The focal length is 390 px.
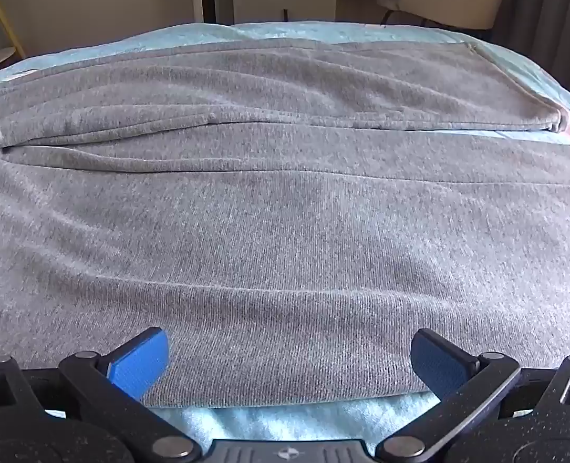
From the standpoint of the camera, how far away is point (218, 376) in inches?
7.13

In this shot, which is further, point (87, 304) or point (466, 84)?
point (466, 84)

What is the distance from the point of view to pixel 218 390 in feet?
0.578

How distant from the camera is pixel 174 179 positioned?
0.296 meters

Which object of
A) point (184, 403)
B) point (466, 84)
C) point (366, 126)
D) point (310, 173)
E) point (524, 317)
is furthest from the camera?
point (466, 84)

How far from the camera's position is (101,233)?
0.252 metres

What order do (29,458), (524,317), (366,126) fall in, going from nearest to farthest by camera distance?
(29,458)
(524,317)
(366,126)

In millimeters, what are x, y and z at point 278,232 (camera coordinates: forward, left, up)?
(253, 4, -1)

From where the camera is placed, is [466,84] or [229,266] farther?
[466,84]

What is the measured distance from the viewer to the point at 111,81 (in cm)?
43.5

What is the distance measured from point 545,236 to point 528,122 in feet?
0.586

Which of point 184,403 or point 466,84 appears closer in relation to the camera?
point 184,403

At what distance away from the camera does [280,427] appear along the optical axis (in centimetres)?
17.0

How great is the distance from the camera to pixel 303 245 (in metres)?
0.245

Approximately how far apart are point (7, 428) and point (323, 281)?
7.48 inches

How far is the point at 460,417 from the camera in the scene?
0.063 m

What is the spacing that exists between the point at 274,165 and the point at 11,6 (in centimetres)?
207.3

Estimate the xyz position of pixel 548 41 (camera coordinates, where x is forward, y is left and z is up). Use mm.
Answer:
(1062, -945, 695)

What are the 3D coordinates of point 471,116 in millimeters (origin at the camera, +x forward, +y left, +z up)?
(362, -192, 120)

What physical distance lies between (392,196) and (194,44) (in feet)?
1.290

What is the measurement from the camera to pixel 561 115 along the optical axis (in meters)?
0.361

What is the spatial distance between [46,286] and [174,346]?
10.3 centimetres

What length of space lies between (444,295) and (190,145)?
0.761ft
